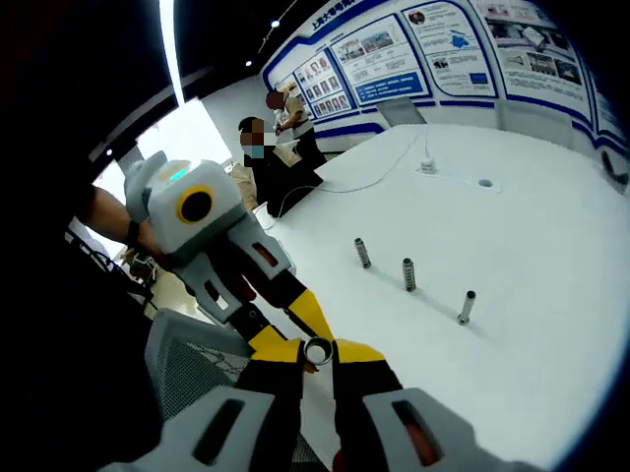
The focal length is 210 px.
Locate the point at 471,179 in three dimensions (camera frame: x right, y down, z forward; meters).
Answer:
(0.381, -0.162, 0.399)

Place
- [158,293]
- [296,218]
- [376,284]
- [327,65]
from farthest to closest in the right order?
[158,293] > [327,65] > [296,218] > [376,284]

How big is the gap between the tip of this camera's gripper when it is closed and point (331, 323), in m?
0.17

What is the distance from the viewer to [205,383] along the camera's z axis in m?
0.20

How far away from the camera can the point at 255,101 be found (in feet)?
12.21

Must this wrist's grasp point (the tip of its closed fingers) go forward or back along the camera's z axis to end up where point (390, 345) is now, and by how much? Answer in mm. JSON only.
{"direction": "forward", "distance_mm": 101}

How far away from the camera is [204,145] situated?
349.5 cm

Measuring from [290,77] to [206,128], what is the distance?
6.627 feet

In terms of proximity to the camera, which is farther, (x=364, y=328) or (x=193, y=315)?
(x=193, y=315)

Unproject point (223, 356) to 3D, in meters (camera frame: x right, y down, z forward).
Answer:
(-0.153, 0.182, 0.274)

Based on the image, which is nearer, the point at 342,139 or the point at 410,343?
the point at 410,343

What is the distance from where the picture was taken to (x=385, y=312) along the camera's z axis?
0.874ft

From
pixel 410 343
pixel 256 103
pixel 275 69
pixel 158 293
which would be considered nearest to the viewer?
pixel 410 343

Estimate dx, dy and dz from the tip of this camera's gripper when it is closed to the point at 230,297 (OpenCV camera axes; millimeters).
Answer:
(-66, -24, 7)

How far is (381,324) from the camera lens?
0.26 m

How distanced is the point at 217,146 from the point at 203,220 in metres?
4.59

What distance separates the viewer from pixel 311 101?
305.5 cm

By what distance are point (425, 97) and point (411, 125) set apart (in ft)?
4.16

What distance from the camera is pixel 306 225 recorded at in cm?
53.3

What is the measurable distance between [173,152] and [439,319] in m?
4.72

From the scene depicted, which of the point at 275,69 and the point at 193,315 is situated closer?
the point at 193,315

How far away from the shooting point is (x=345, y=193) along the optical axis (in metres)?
0.59

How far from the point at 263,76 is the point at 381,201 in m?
4.93

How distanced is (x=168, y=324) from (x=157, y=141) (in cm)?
463.4

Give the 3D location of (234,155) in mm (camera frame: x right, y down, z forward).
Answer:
(-1856, -1941, 4011)

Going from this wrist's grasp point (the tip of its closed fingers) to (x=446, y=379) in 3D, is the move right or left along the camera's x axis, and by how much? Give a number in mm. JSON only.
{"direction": "right", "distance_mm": 138}

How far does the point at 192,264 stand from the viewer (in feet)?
0.46
